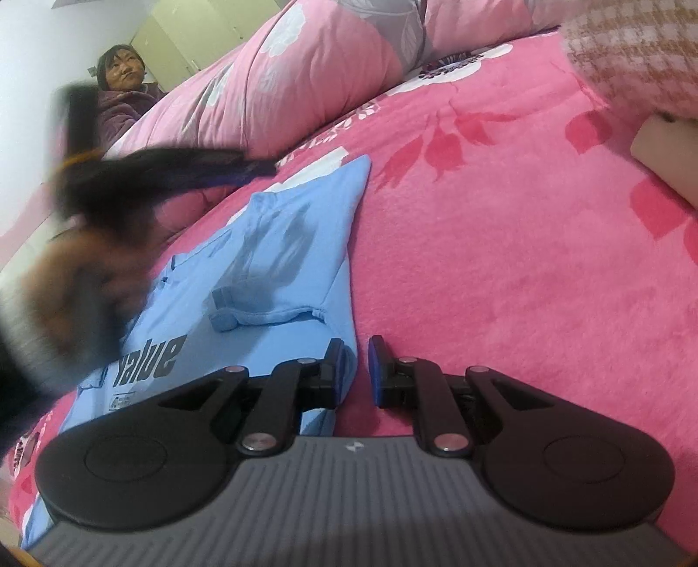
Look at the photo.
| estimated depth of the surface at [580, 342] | 3.8 inches. |
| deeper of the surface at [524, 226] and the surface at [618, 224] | The surface at [524, 226]. |
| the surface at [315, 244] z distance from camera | 9.2 inches. |
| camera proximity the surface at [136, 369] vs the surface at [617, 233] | The surface at [617, 233]. |
